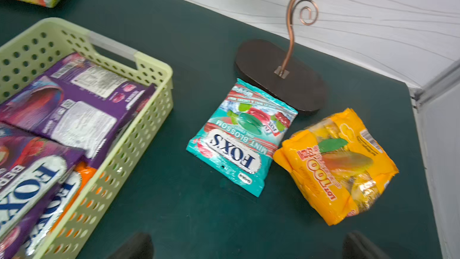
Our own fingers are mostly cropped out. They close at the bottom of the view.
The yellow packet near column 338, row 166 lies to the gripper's right.
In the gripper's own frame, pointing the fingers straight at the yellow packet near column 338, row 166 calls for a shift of 14.8 centimetres right and 10.5 centimetres down.
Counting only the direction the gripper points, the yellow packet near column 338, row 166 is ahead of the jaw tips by 20.2 centimetres.
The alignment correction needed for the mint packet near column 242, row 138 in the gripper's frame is 0.6 centimetres left and 8.0 centimetres down.
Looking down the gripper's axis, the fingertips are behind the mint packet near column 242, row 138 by 24.2 centimetres.
